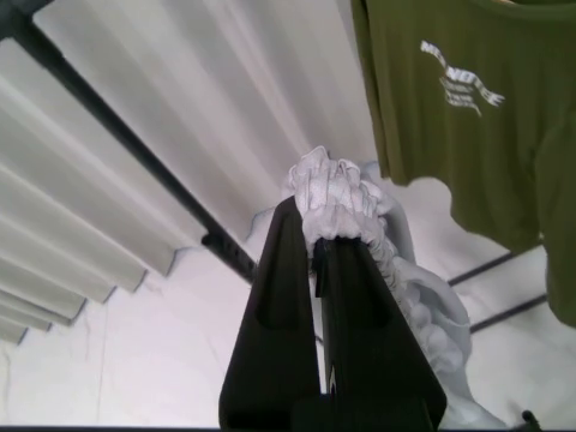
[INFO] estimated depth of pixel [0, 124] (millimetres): 1030
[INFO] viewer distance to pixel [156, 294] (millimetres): 1635
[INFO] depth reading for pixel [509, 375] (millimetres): 1006
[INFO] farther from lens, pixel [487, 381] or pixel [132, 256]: pixel [132, 256]
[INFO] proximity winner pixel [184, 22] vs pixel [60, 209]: pixel [184, 22]
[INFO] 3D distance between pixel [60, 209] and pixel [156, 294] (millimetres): 540
